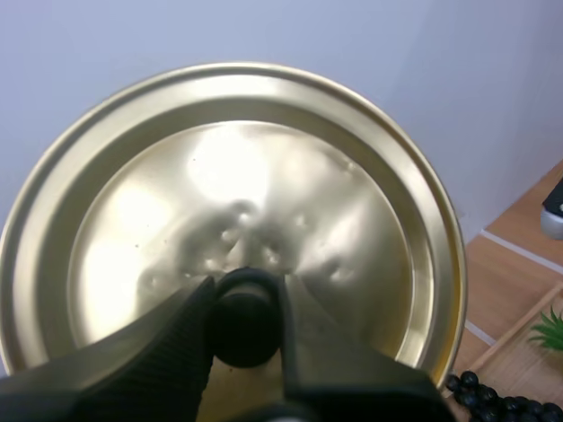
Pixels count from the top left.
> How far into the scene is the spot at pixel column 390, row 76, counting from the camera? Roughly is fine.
roughly 40 centimetres
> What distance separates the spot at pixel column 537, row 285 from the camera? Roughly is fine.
roughly 52 centimetres
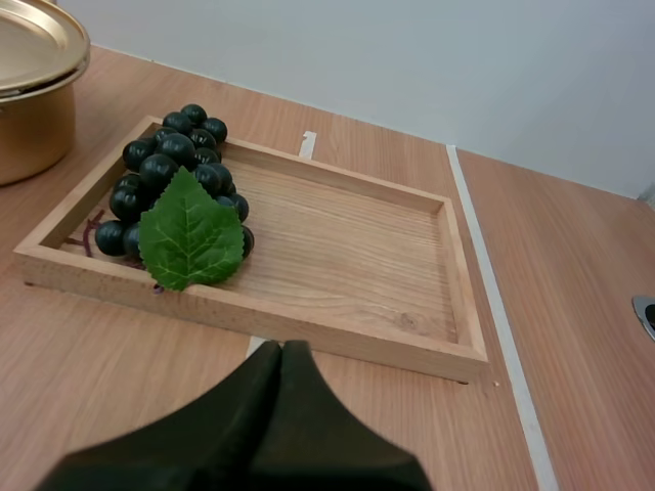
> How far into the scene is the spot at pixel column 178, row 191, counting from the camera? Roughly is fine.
roughly 20 centimetres
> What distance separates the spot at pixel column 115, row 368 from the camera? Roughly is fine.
roughly 19 centimetres
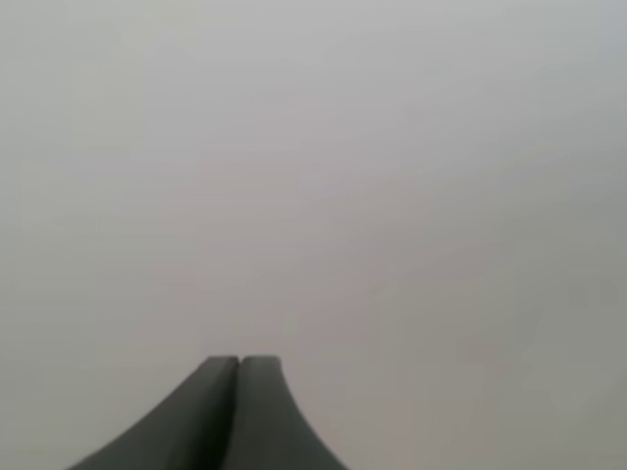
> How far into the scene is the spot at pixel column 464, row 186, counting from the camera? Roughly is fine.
roughly 44 centimetres
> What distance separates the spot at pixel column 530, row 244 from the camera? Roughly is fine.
roughly 45 centimetres
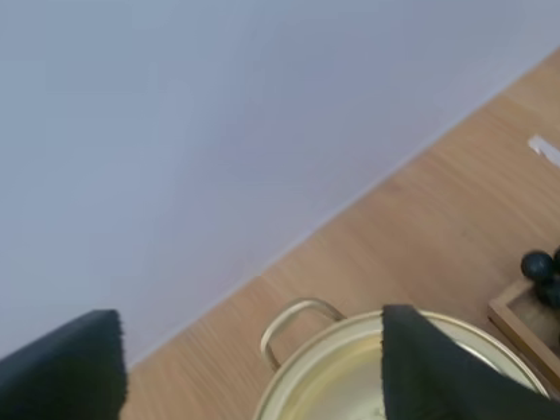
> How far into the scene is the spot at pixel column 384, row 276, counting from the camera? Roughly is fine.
roughly 40 centimetres
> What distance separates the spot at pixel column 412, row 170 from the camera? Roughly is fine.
roughly 44 centimetres
